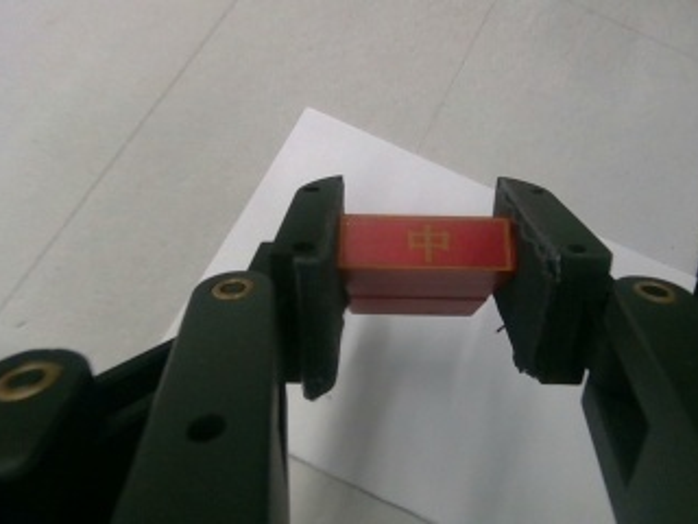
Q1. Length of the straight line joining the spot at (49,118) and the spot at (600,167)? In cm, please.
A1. 19.9 cm

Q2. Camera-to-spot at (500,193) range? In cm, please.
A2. 10.7 cm

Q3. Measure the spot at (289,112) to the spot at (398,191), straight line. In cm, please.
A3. 5.0 cm

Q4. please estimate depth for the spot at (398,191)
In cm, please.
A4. 16.5 cm

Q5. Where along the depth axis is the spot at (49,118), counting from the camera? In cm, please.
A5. 17.3 cm

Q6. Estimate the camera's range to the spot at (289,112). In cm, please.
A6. 17.5 cm

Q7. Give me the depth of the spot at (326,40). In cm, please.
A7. 18.5 cm

